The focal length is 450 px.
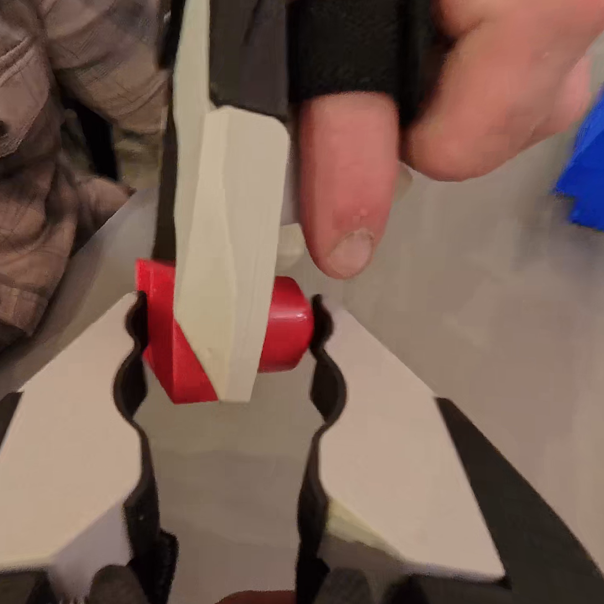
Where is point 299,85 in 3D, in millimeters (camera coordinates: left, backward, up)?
(2, -97, 44)

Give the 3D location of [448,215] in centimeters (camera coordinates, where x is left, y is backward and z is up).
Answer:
(-11.6, -41.2, 7.0)

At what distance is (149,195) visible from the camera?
450 mm

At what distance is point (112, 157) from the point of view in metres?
0.695

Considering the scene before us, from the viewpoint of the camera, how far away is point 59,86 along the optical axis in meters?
0.347

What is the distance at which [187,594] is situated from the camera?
0.221m

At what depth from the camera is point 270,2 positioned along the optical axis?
86 millimetres

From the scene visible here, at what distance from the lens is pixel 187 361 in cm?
9.8

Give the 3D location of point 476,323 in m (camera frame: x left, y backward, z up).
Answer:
(-0.116, -0.338, -0.017)

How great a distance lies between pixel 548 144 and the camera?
0.468 meters

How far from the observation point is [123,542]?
6.3cm

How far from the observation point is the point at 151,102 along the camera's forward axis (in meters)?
0.373
